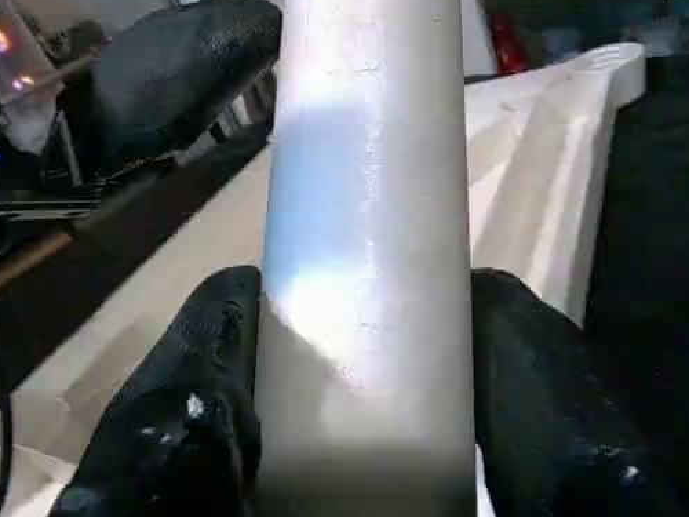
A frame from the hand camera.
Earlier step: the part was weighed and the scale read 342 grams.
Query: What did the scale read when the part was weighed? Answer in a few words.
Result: 342 grams
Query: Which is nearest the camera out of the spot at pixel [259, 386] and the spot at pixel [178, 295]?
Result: The spot at pixel [259, 386], it seems.
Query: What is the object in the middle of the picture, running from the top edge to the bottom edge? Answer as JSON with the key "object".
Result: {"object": "white cylinder"}
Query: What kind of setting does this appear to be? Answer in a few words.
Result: A cluttered indoor workspace
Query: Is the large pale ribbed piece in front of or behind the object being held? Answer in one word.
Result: Behind
